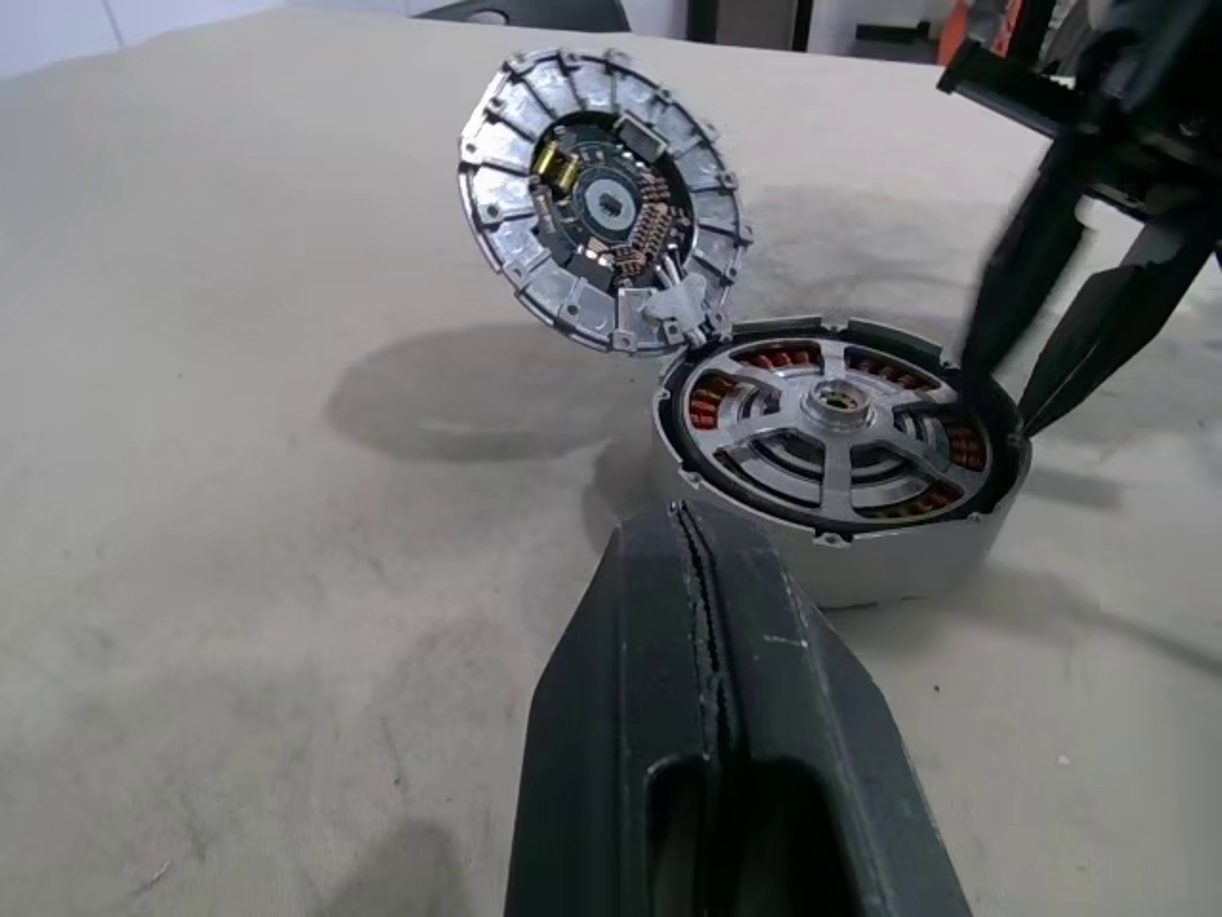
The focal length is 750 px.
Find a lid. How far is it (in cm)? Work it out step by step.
Position in the image: (600, 195)
Endpoints: (562, 51), (642, 353)
Apparent size = sqrt((642 - 562)^2 + (353 - 51)^2) = 312 px
Physical size ≈ 8.1 cm
Distance from the camera = focal length * physical size / apparent size = 750 * 8.1 / 312 = 19.5 cm
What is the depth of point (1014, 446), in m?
0.18
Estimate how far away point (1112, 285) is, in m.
0.18
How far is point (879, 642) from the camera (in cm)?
16.7
